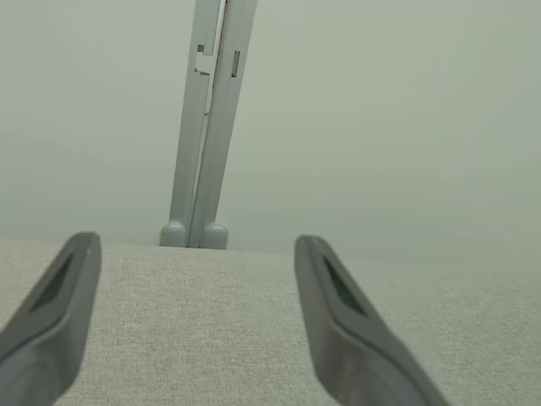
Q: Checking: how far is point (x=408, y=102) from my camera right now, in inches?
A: 30.4 inches
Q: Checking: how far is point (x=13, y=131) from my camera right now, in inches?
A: 23.8 inches
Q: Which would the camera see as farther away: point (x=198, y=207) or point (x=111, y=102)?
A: Point (x=198, y=207)
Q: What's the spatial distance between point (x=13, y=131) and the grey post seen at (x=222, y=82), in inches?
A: 11.3 inches
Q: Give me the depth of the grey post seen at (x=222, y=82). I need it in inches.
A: 26.3 inches
